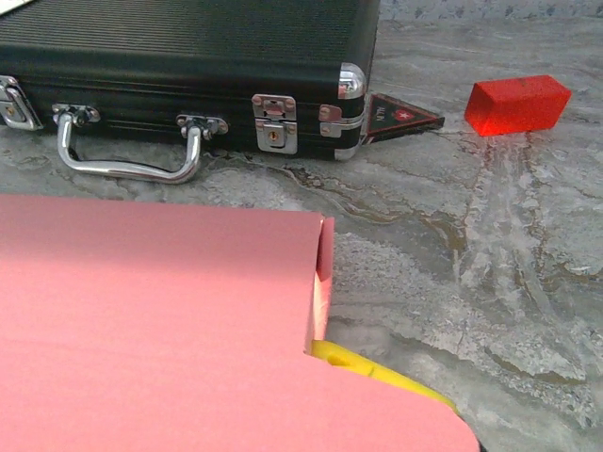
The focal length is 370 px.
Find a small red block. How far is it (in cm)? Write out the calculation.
Pixel: (512, 105)
Edges: (514, 78), (520, 132)
Apparent span = √((520 − 514)² + (132 − 78)²) = 54 px
Physical span ≈ 4.0 cm
Depth = focal length × physical span / apparent span = 370 × 4.0 / 54 = 27.4 cm
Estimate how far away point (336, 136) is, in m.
0.232
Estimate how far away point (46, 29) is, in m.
0.266
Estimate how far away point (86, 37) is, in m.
0.254
